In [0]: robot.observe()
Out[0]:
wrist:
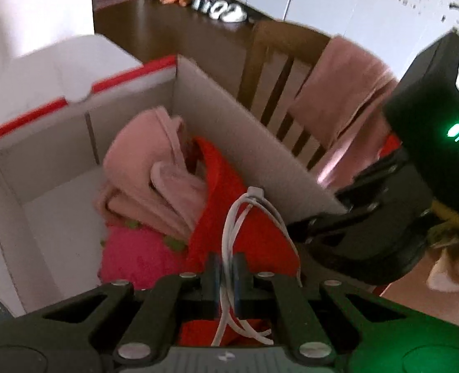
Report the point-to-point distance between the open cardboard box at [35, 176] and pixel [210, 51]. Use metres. 1.747
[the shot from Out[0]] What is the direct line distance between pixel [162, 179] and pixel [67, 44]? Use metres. 0.420
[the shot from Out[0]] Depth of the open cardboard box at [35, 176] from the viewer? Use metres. 0.254
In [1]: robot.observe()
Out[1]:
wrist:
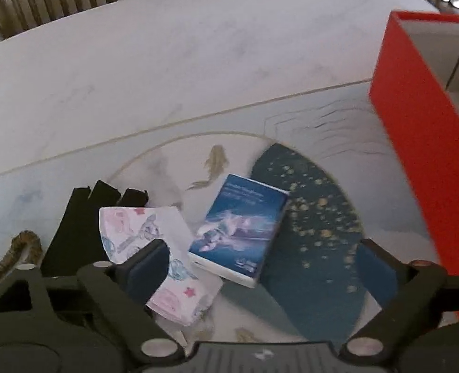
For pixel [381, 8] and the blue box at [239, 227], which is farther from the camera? pixel [381, 8]
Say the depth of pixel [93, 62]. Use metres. 0.413
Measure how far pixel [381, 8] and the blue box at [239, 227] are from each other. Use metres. 0.414
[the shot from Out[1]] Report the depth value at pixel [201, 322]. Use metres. 0.244
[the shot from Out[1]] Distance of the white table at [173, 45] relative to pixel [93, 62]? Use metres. 0.108
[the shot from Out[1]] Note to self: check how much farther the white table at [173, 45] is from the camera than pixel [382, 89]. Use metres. 0.108
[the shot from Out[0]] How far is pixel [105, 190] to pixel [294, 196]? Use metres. 0.153
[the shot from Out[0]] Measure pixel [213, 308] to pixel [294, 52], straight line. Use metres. 0.602
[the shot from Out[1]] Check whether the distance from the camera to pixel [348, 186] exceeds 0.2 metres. yes
